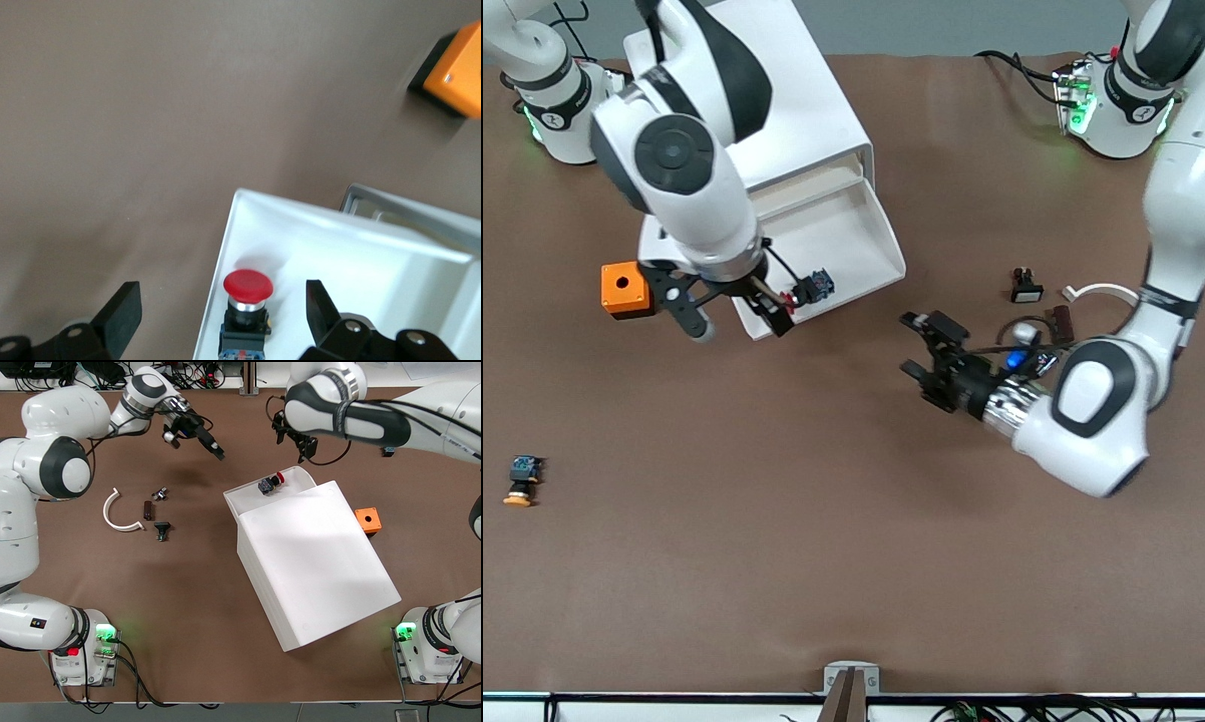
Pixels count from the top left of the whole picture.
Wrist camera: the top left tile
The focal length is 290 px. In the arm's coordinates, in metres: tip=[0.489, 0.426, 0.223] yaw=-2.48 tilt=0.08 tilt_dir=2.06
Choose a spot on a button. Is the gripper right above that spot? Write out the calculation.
Button: pixel (246, 298)
Where the gripper would land: (228, 239)
Error right in the picture ≈ 0.014 m
Error up in the picture ≈ -0.035 m
Picture right, in the arm's axes = (cos(yaw), sin(yaw)) = (cos(-2.48), sin(-2.48)) = (-0.789, -0.614)
Picture up, in the arm's axes = (-sin(yaw), cos(yaw)) = (0.614, -0.789)
Move = error right × picture right + error up × picture up = 0.014 × (-0.789, -0.614) + (-0.035) × (0.614, -0.789) = (-0.033, 0.019) m
New position = tip + move = (0.489, 0.426) + (-0.033, 0.019) = (0.456, 0.445) m
Distance to move = √((-0.033)² + 0.019²) = 0.038 m
Lined up (within 0.02 m)? 0.038 ≥ 0.02, so no
